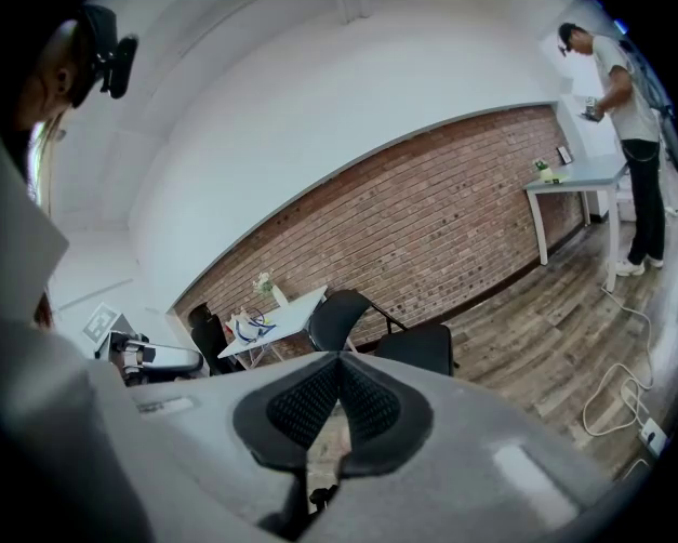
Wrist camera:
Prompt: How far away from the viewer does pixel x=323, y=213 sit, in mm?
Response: About 1146 mm

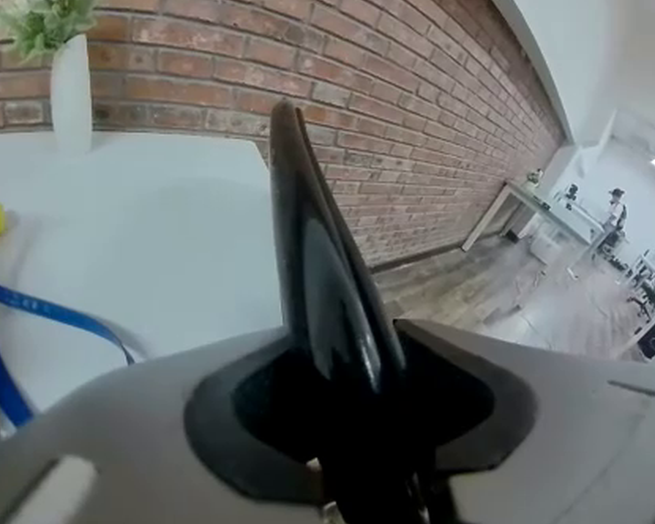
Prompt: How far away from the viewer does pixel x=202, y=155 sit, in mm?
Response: About 428 mm

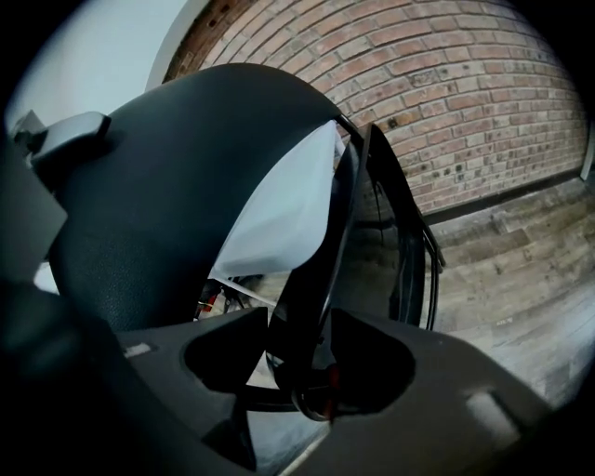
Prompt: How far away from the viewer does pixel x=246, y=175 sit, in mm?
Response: About 125 mm

